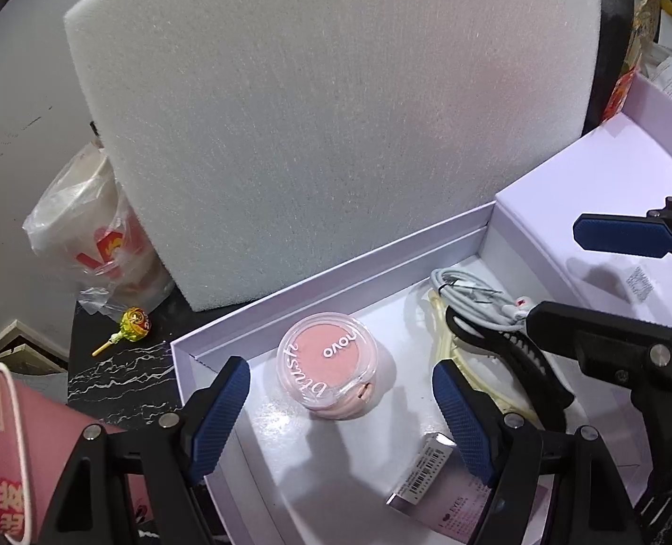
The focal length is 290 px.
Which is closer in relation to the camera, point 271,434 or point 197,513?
point 197,513

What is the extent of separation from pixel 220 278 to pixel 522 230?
20.6cm

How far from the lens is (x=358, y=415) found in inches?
6.22

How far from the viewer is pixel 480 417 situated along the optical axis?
0.240 feet

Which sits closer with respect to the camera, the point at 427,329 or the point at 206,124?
the point at 206,124

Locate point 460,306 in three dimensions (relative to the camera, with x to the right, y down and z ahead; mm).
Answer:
(71, 19, 154)

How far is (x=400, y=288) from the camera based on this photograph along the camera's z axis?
0.198 metres

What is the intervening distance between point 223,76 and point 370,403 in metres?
0.196

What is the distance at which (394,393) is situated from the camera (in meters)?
0.163

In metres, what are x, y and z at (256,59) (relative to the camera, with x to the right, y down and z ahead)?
(-0.037, -0.100, 0.105)

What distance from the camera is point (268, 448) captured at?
0.151m

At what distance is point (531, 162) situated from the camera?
0.555 feet

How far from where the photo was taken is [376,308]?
0.195 metres

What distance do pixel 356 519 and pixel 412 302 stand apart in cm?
14.8

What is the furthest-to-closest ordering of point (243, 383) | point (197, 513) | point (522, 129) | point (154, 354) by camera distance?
1. point (154, 354)
2. point (522, 129)
3. point (243, 383)
4. point (197, 513)

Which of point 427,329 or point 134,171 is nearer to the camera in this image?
point 134,171

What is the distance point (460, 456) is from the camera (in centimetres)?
12.3

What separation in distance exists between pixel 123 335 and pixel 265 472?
0.520 feet

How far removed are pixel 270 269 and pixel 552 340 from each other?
17.1 cm

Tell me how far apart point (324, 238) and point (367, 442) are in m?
0.130

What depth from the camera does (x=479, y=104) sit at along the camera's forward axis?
0.134 metres

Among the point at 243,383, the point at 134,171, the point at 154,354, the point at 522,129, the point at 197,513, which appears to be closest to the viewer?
the point at 197,513

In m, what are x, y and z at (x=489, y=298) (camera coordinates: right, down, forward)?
(0.094, 0.016, 0.160)
